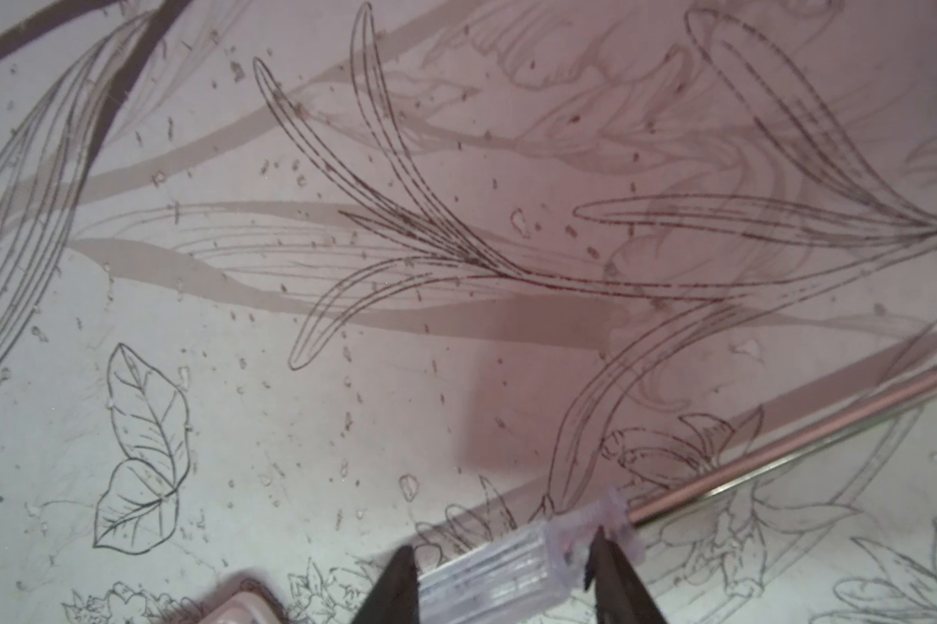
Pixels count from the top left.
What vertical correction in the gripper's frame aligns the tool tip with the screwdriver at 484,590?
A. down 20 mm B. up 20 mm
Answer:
A. down 20 mm
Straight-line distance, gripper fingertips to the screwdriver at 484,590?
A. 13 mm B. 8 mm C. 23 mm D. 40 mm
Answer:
C. 23 mm
